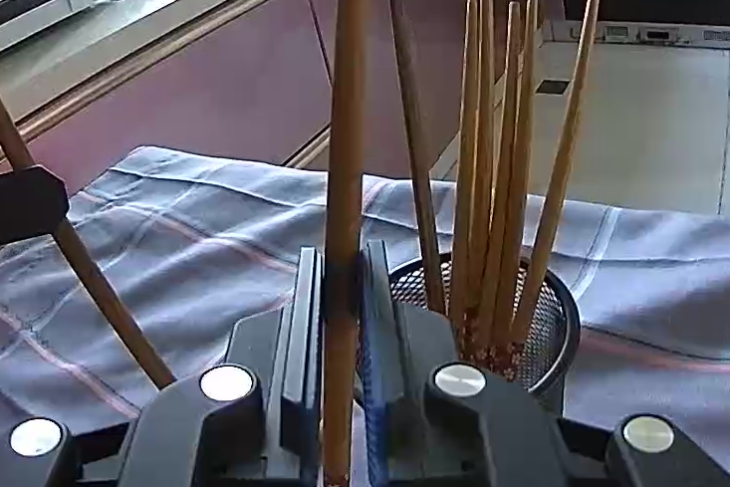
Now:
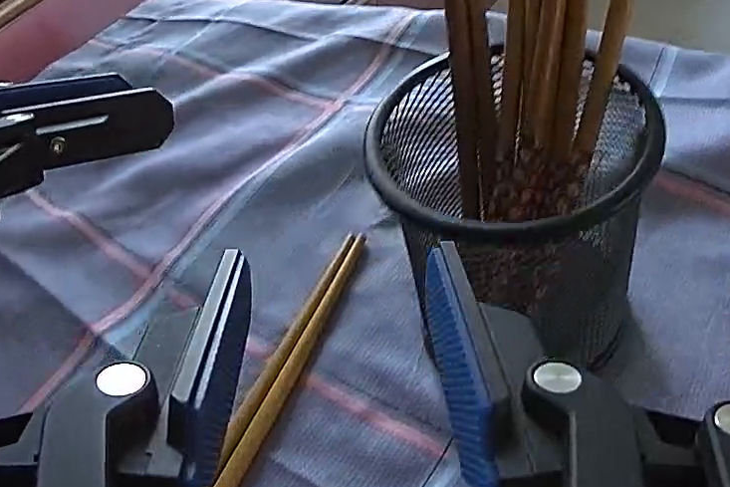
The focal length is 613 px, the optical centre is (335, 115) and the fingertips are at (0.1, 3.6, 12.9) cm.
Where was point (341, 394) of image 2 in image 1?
out of view
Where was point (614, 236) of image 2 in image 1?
[547, 401]
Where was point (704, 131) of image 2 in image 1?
[638, 293]
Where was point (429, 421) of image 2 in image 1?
out of view
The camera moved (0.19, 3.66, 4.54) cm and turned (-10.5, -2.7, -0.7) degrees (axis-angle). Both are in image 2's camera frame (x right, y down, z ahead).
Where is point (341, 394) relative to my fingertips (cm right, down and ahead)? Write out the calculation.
Same point in image 1: out of view, so can't triangulate
Depth ≈ 21.4 cm
Right of the camera ≈ 0.2 cm
Down from the camera ≈ 10.5 cm
Offset = (right, down, depth) - fingertips = (0.2, 10.5, 21.4) - (0.1, 3.6, 12.9) = (0.1, 6.9, 8.5) cm
If I closed now, would that point be between the fingertips? no
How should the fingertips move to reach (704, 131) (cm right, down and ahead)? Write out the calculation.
Same point in image 1: (638, 293)
Lens distortion: too large to triangulate
Depth ≈ 25.4 cm
Right of the camera ≈ 17.6 cm
Down from the camera ≈ 0.8 cm
Offset = (right, down, depth) - fingertips = (17.6, 0.8, 25.4) - (0.1, 3.6, 12.9) = (17.5, -2.8, 12.5) cm
If I closed now, would that point be between the fingertips? no
